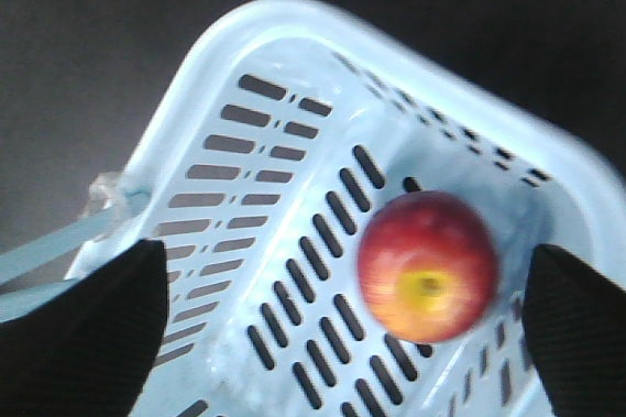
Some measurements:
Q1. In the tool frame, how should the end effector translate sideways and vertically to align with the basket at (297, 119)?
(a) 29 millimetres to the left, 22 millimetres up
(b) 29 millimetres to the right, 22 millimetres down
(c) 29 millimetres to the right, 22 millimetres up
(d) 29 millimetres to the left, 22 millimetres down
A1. d

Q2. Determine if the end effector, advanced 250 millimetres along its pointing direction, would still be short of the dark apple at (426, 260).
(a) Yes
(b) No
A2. b

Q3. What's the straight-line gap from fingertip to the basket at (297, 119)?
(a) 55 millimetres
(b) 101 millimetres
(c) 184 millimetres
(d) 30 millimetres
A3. c

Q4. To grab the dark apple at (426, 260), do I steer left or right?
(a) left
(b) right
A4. b

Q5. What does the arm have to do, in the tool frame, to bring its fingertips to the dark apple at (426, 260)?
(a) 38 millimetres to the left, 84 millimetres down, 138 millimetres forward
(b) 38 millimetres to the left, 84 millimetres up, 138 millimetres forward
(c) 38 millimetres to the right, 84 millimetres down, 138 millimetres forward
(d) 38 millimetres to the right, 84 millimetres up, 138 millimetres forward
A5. c

